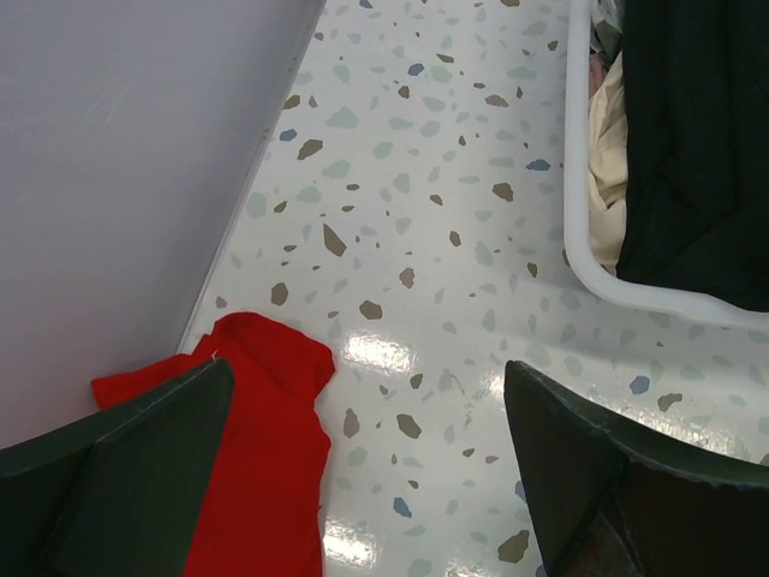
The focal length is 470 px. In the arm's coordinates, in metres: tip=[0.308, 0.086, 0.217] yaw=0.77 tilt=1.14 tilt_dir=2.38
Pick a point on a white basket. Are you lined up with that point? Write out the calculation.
White basket: pixel (698, 307)
Where the gripper would land if lowered straight down: (403, 408)
Offset right in the image ≈ 0.165 m
Offset up in the image ≈ 0.045 m
Image right, in the arm's axes = (cos(yaw), sin(yaw)) = (cos(0.77), sin(0.77)) = (0.718, 0.696)
Image up, in the arm's axes = (-sin(yaw), cos(yaw)) = (-0.696, 0.718)
Move = offset right × image right + offset up × image up = 0.165 × (0.718, 0.696) + 0.045 × (-0.696, 0.718) = (0.087, 0.147) m
Goal = tip + move = (0.308, 0.086) + (0.087, 0.147) = (0.395, 0.233) m
Distance to move = √(0.087² + 0.147²) = 0.171 m
Lined up (within 0.02 m)? 0.171 ≥ 0.02, so no
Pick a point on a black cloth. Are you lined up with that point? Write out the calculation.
Black cloth: pixel (695, 57)
Where the gripper would land if lowered straight down: (403, 408)
Offset right in the image ≈ 0.170 m
Offset up in the image ≈ 0.178 m
Image right, in the arm's axes = (cos(yaw), sin(yaw)) = (cos(0.77), sin(0.77)) = (0.718, 0.696)
Image up, in the arm's axes = (-sin(yaw), cos(yaw)) = (-0.696, 0.718)
Move = offset right × image right + offset up × image up = 0.170 × (0.718, 0.696) + 0.178 × (-0.696, 0.718) = (-0.002, 0.246) m
Goal = tip + move = (0.308, 0.086) + (-0.002, 0.246) = (0.306, 0.332) m
Distance to move = √((-0.002)² + 0.246²) = 0.246 m
Lined up (within 0.02 m)? 0.246 ≥ 0.02, so no
